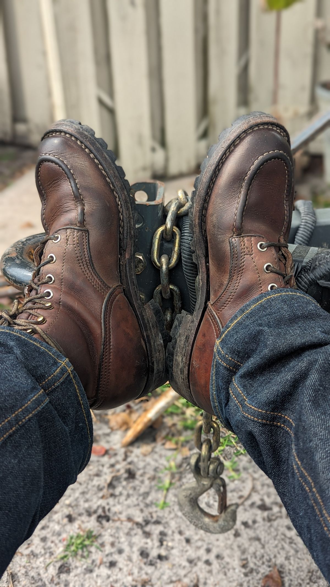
1. How far from the camera would you say the lugged rubber sole near column 199, row 250 is?
68.0 cm.
2. Compute the depth of the metal chain near column 165, row 260 in camera coordinates.
68.2 cm.
3. How far does the boot heel near column 181, row 354 lie from the point of view of this shot?
67.8 cm.
4. Pick the farther one: point column 293, row 367 or the brown leather boot near column 233, row 241.
The brown leather boot near column 233, row 241.
5. What is the distance between the metal chain near column 165, row 260 and the brown leather boot near column 233, row 241, measured point to point?
6.2 cm.
6. How far into the scene is point column 194, row 231, counting from the camera?
68.1 cm.
7. Compute the depth of point column 205, row 320 in camera coordinates.
67.0 cm.
